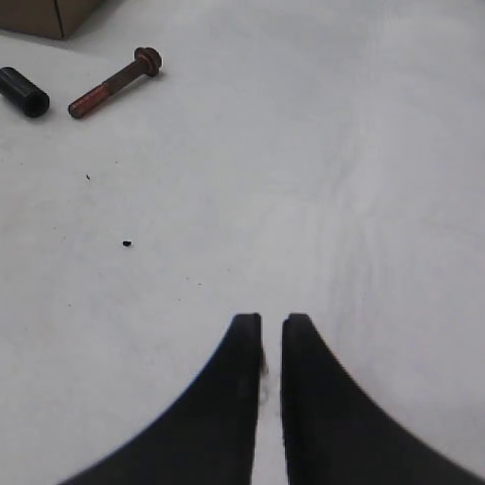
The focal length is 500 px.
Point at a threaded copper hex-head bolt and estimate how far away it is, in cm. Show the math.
Position in the image: (146, 63)
Endpoints: (79, 118), (157, 53)
Size in pixels = sqrt((157 - 79)**2 + (118 - 53)**2) = 102 px
Physical size ~ 6.9 cm
Depth = focal length * physical size / size in pixels = 500 * 6.9 / 102 = 33.8 cm
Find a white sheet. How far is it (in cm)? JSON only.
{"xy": [371, 166], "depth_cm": 32.0}
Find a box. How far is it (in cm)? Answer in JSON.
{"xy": [54, 19], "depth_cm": 35.5}
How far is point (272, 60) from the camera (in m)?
0.386
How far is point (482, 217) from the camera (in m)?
0.302
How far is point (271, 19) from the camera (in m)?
0.427
